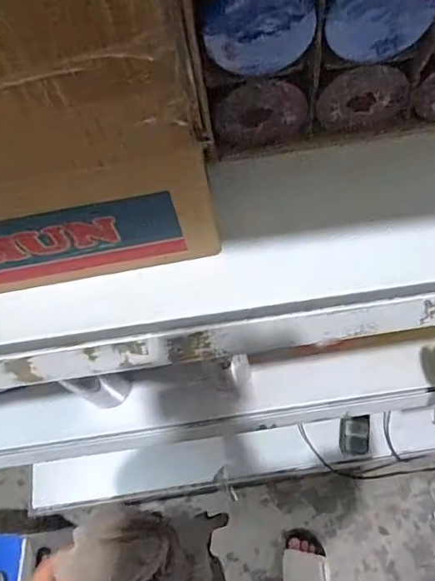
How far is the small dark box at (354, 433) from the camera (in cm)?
115.0
